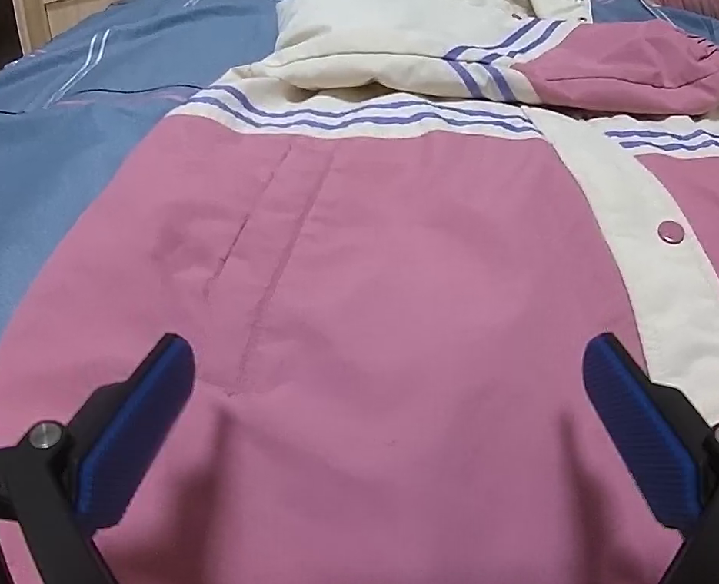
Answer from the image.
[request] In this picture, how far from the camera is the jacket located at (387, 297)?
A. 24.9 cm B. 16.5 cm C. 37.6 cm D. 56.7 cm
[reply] B
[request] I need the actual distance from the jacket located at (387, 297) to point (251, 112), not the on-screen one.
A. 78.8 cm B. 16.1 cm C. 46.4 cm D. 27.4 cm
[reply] B
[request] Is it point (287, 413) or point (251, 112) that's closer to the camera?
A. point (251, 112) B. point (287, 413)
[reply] B
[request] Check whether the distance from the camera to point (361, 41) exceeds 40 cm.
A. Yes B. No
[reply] B
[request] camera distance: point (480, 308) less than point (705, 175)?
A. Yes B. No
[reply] A
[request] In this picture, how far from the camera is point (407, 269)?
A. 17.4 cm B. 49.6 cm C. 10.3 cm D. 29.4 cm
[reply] A
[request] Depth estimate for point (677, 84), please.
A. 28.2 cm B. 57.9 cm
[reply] A
